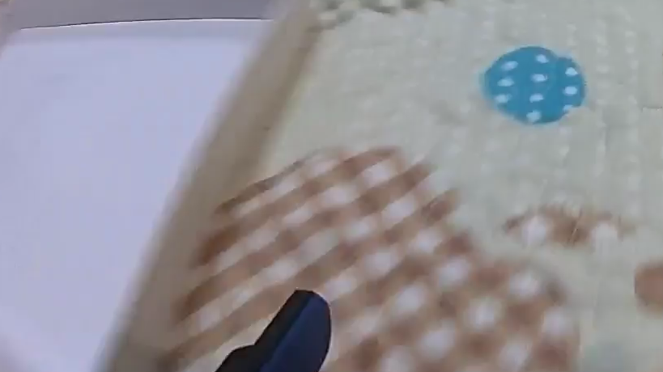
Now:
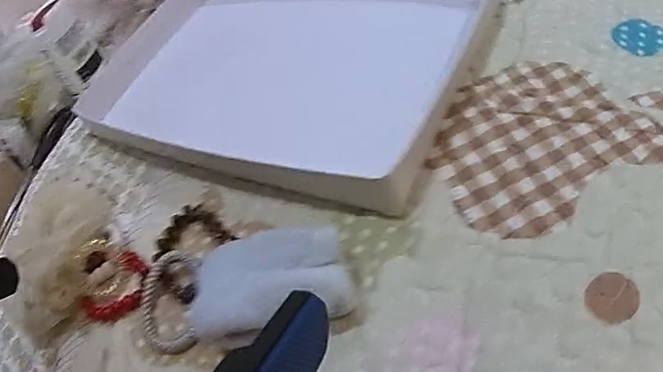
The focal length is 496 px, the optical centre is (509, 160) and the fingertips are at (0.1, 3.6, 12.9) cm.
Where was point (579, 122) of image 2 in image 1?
[404, 285]
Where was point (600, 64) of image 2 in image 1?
[456, 146]
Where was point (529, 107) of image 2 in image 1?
[321, 249]
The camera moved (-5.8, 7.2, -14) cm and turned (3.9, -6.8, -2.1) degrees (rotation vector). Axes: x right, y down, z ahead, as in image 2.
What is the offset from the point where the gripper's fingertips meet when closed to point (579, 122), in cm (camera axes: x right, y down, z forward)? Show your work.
In image 1: (404, 285)
Lens distortion: small
With the camera's turn undone = (404, 285) rotated by (-3.9, 6.8, 2.1) degrees = (458, 316)
Shift in y = 316 - 122 = 194 px
Pixels from centre = 316 - 160 = 156 px
Depth = (focal length × move down - pixels from centre × move ahead) / shift = (496 × 7.2 - 156 × (-14)) / 194 = (3571.2 - (-2184)) / 194 = 5755.2 / 194 = 29.7 cm
Right of the camera = (x - centre x) × depth / focal length = (579 - 509) × 29.7 / 496 = 4.2 cm
Down from the camera = (y - centre y) × depth / focal length = (122 - 160) × 29.7 / 496 = -2.3 cm
Offset = (right, down, depth) - fingertips = (4.2, -2.3, 29.7) - (0.1, 3.6, 12.9) = (4.1, -5.9, 16.8) cm
Between the fingers? no
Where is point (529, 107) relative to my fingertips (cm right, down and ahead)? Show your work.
In image 1: (321, 249)
Lens distortion: small
With the camera's turn undone = (321, 249) rotated by (-3.9, 6.8, 2.1) degrees = (380, 275)
Shift in y = 275 - 107 = 168 px
Pixels from centre = 275 - 160 = 115 px
Depth = (focal length × move down - pixels from centre × move ahead) / shift = (496 × 7.2 - 115 × (-14)) / 168 = (3571.2 - (-1610)) / 168 = 5181.2 / 168 = 30.8 cm
Right of the camera = (x - centre x) × depth / focal length = (529 - 509) × 30.8 / 496 = 1.2 cm
Down from the camera = (y - centre y) × depth / focal length = (107 - 160) × 30.8 / 496 = -3.3 cm
Offset = (right, down, depth) - fingertips = (1.2, -3.3, 30.8) - (0.1, 3.6, 12.9) = (1.1, -6.9, 17.9) cm
Between the fingers? no
